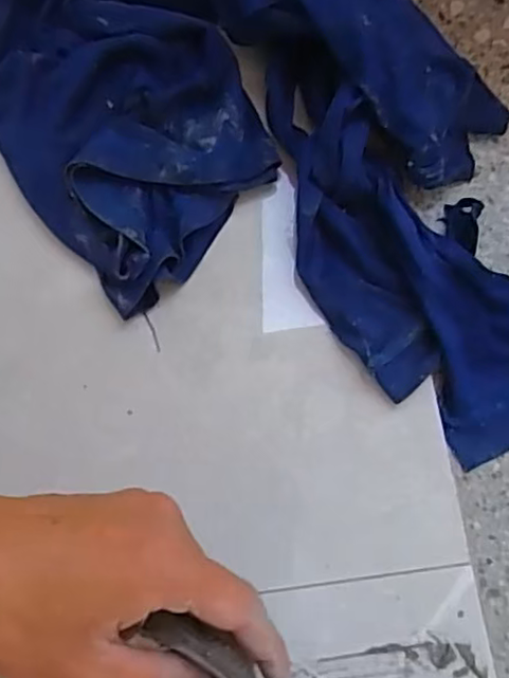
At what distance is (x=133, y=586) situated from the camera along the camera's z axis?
0.246 meters

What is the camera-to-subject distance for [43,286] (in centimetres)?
37.4

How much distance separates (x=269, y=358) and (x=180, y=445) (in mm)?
66

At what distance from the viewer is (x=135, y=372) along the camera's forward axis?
14.36 inches

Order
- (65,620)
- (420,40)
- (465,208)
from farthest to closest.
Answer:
(465,208) > (420,40) > (65,620)

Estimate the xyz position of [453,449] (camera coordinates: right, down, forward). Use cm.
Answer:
(10.3, 5.7, 35.8)

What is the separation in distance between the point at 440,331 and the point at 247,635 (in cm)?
18.1

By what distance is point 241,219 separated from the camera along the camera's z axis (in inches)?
15.12

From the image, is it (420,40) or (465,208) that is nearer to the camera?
(420,40)

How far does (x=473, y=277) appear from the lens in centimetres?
35.2

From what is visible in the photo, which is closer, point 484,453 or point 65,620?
point 65,620

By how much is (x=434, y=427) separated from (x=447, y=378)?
0.090ft

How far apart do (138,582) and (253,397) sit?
0.442 ft

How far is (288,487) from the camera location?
0.349 meters

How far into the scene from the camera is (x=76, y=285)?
0.374 m

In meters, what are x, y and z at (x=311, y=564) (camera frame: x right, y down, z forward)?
(0.028, 0.112, 0.338)

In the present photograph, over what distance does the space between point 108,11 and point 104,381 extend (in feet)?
0.681

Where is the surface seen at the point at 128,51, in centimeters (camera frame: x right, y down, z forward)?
(-7.1, -16.1, 38.1)

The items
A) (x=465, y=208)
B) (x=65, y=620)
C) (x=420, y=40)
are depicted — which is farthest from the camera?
(x=465, y=208)

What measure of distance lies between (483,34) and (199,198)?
20.8 cm

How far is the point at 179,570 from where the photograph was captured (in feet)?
0.831

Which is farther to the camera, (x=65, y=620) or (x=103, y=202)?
(x=103, y=202)

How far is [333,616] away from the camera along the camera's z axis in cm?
33.3
